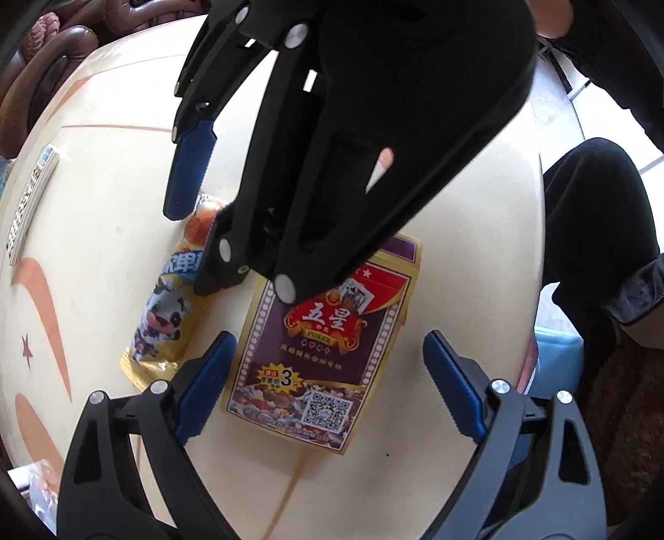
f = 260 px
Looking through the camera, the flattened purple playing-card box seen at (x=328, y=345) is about 10 cm away.
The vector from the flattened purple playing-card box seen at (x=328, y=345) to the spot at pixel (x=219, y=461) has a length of 10 cm.
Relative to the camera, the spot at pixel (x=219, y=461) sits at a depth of 10 cm.
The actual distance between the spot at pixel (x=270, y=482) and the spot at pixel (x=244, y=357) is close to 9 cm.
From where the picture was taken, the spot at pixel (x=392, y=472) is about 11 cm away.
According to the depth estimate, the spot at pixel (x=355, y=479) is 11 cm from the camera.
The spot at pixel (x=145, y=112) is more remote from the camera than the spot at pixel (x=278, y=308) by 5 cm.
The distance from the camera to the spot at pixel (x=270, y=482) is 10 cm.
